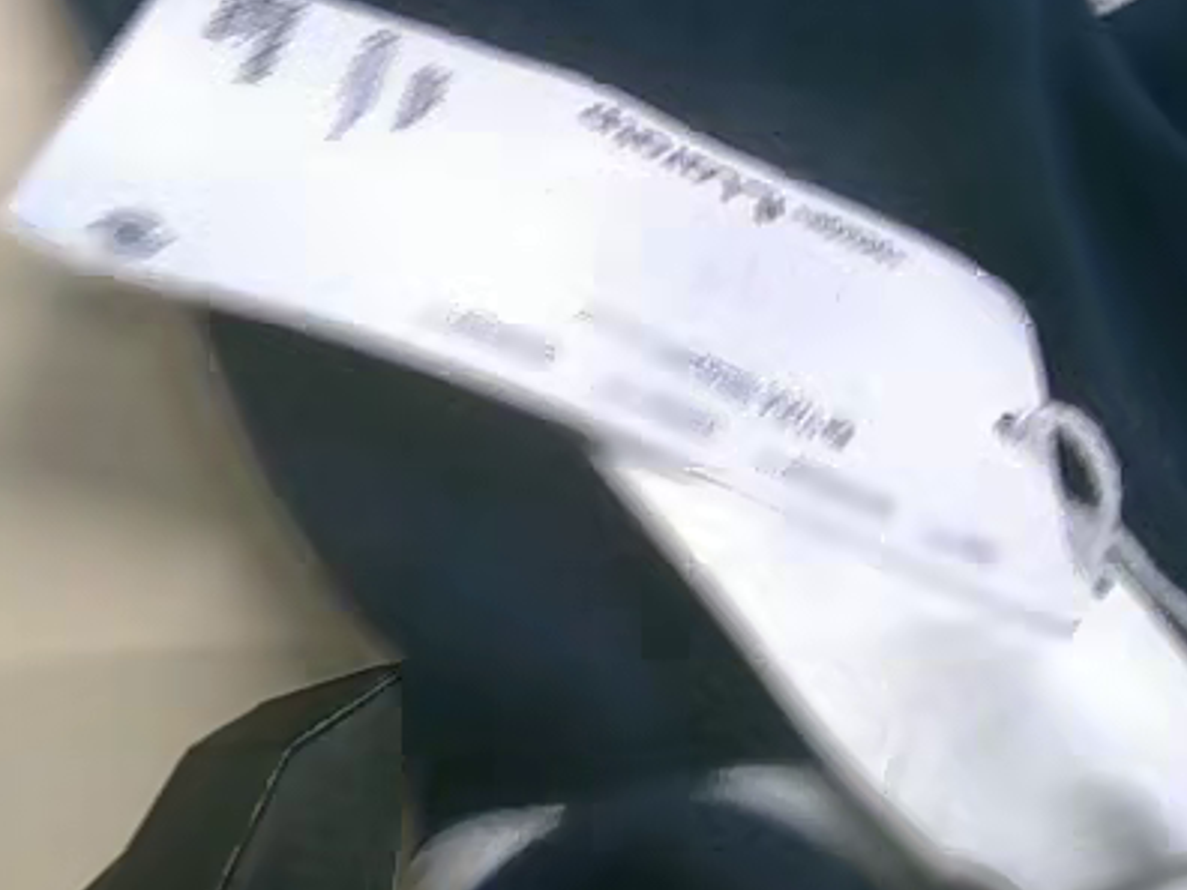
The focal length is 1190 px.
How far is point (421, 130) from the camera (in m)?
0.12
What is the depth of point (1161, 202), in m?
0.17
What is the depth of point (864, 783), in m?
0.10
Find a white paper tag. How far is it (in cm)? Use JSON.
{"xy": [340, 169], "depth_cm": 11.0}
